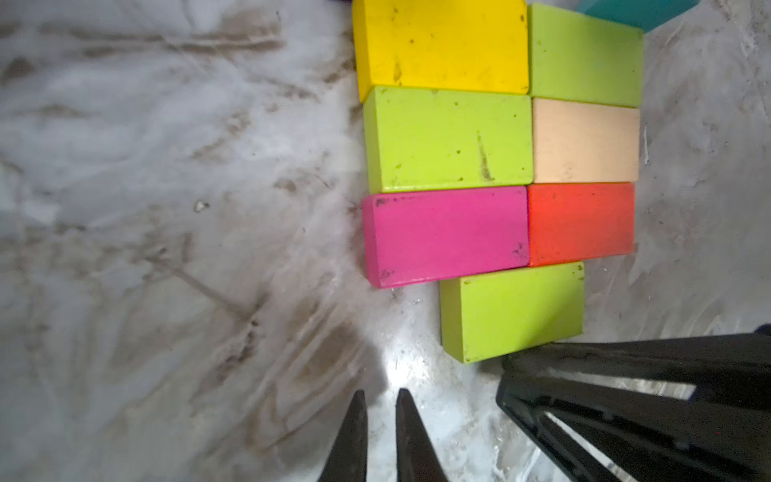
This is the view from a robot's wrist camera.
Report the depth value at the single lime green block at (511,310). (in mm) Answer in JSON.
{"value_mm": 102}
Can you tell me which is farther away, the yellow rectangular block at (443,45) or the red block at (580,223)? Answer in JSON.
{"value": "red block"}
I'm curious how wide the single lime green block at (511,310) is. (in mm) Answer in JSON.
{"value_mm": 30}
I want to know how far the tan block at (584,141) is from the camera. (in mm) Answer in JSON.
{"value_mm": 108}
